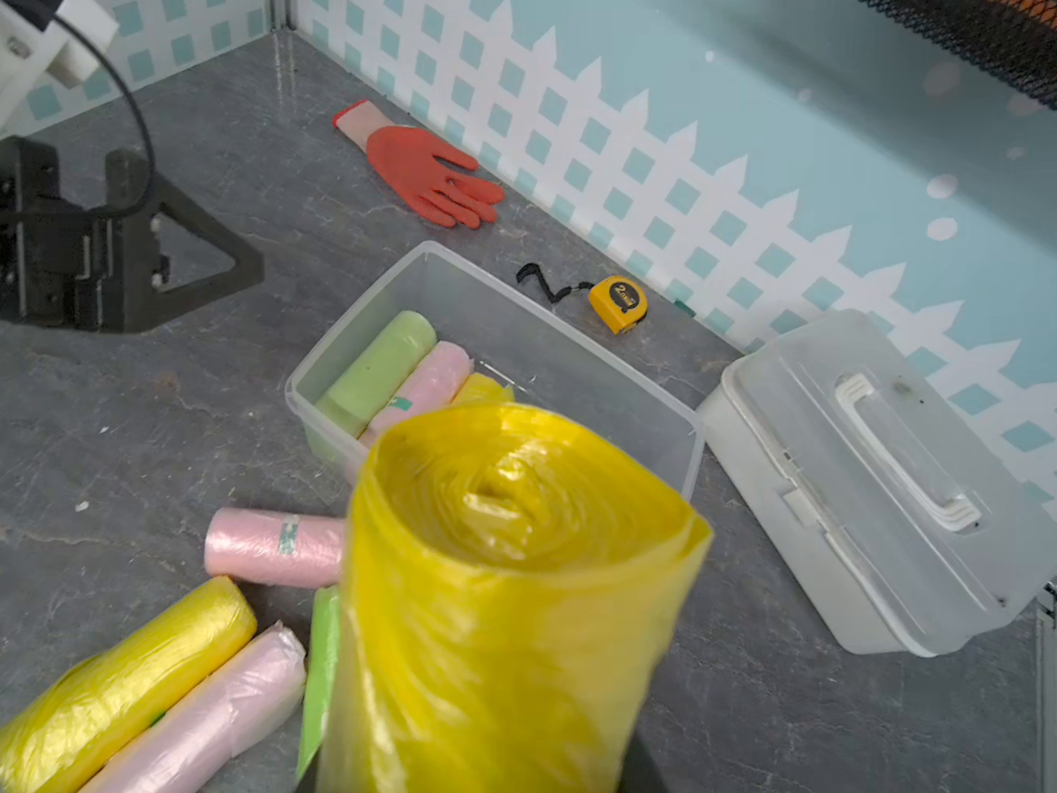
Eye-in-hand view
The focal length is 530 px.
How wide must the gripper open to fit around the yellow roll at (121, 690)? Give it in cm.
5.3

Estimate the real-world distance between the green roll at (384, 364) and the yellow roll at (121, 690). Give it in cm.
27.2

